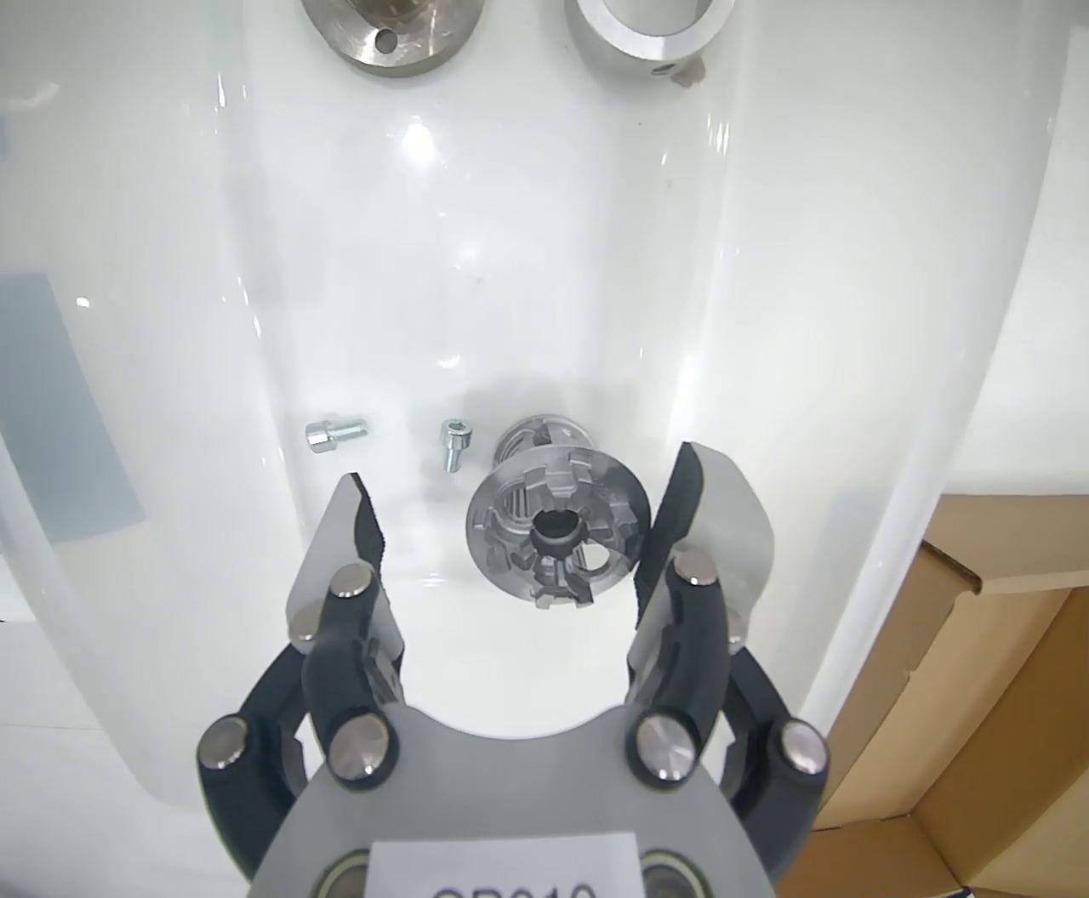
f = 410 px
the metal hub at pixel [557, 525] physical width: 45 millimetres
